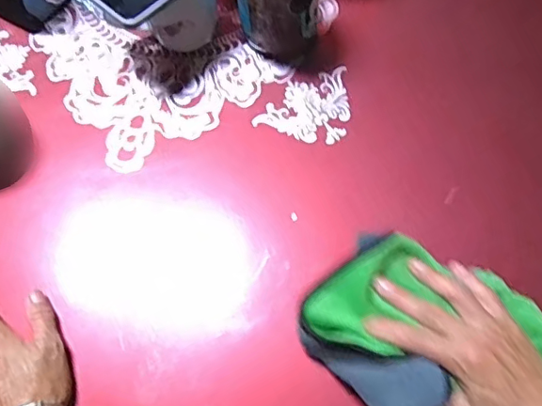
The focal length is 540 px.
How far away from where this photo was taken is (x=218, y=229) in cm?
50.1

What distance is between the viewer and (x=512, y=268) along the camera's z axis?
0.482 m

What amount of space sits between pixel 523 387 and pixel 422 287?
101 mm

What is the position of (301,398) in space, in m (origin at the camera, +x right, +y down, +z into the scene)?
(0.025, 0.159, 0.436)

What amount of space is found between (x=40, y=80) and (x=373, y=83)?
13.79 inches

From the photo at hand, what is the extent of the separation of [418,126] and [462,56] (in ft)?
0.321

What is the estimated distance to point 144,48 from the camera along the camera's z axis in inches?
23.27

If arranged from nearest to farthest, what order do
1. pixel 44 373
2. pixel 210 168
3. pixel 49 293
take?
pixel 44 373 < pixel 49 293 < pixel 210 168

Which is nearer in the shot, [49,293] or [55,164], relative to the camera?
[49,293]

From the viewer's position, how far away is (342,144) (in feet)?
1.743

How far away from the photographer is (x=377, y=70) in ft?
1.863

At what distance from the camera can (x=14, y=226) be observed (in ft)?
1.675

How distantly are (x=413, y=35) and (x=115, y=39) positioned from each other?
1.069 ft

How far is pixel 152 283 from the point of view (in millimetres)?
478

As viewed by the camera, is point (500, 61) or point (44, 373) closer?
point (44, 373)

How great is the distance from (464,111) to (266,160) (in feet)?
0.685

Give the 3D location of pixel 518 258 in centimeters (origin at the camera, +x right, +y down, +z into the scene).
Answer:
(22.7, 5.1, 48.7)

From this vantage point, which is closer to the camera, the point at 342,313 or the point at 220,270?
the point at 342,313

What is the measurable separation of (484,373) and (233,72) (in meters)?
0.375

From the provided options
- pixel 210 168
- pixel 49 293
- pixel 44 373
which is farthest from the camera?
pixel 210 168

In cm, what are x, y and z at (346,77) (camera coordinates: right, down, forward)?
(8.0, -13.2, 56.4)

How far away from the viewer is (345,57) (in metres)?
0.575

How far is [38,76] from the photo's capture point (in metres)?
0.581
